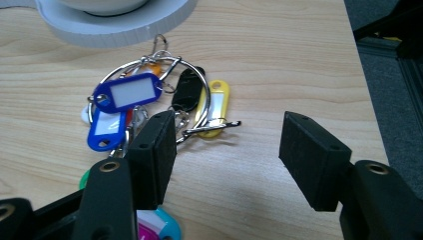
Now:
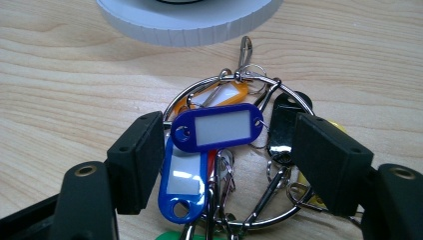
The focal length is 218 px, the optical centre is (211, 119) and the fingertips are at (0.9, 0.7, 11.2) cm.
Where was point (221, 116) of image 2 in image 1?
[130, 83]
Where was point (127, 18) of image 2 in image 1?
[68, 29]
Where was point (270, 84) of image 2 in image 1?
[173, 61]
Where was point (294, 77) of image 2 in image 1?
[197, 58]
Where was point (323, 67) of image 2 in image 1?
[219, 50]
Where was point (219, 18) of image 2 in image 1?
[140, 23]
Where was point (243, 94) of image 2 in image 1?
[156, 72]
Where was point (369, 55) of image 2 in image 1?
[252, 39]
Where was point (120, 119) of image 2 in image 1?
[63, 100]
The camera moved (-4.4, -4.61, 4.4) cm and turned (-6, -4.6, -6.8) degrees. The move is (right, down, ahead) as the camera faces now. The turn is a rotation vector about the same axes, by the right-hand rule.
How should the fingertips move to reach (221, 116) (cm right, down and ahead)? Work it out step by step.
In image 1: (130, 83)
Lens distortion: small
Corrected for the turn = (130, 83) rotated by (6, 4.6, 6.8) degrees = (154, 52)
Parallax in x = 154 - 221 = -67 px
Pixels from centre = 154 - 211 = -57 px
Depth = (focal length * move right - pixels from centre * move ahead) / parallax = (218 * (-4.4) - (-57) * 4.4) / (-67) = (-959.2 - (-250.8)) / (-67) = -708.4 / (-67) = 10.6 cm
Right of the camera = (x - centre x) * depth / focal length = (221 - 211) * 10.6 / 218 = 0.5 cm
Down from the camera = (y - centre y) * depth / focal length = (116 - 119) * 10.6 / 218 = -0.1 cm
From the fingertips = (right, down, depth) - fingertips = (0.5, -0.1, 10.6) - (0.9, 0.7, 11.2) = (-0.4, -0.8, -0.6) cm
Between the fingers? yes
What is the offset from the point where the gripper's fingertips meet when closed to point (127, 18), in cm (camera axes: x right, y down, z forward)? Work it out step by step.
In image 1: (68, 29)
Lens distortion: small
Corrected for the turn = (68, 29) rotated by (6, 4.6, 6.8) degrees = (98, -10)
Parallax in x = 98 - 127 = -29 px
Pixels from centre = 98 - 211 = -113 px
Depth = (focal length * move right - pixels from centre * move ahead) / parallax = (218 * (-4.4) - (-113) * 4.4) / (-29) = (-959.2 - (-497.2)) / (-29) = -462 / (-29) = 15.9 cm
Right of the camera ~ -6.2 cm
Down from the camera ~ -7.5 cm
From the fingertips = (right, down, depth) - fingertips = (-6.2, -7.5, 15.9) - (0.9, 0.7, 11.2) = (-7.1, -8.2, 4.7) cm
Between the fingers? no
